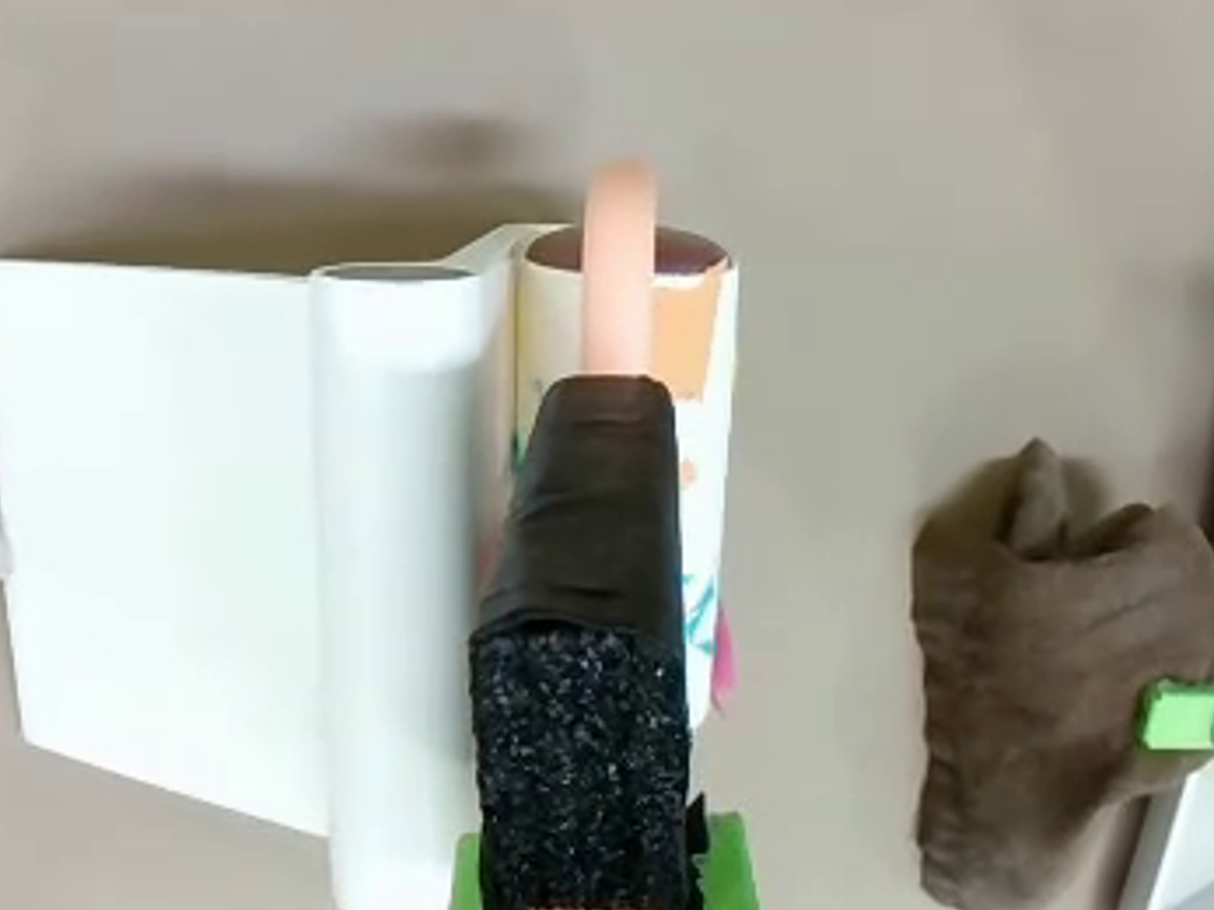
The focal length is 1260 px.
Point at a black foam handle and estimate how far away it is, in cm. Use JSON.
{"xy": [589, 537], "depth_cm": 13.1}
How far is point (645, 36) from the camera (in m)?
0.273
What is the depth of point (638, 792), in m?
0.117
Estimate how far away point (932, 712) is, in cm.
40.7
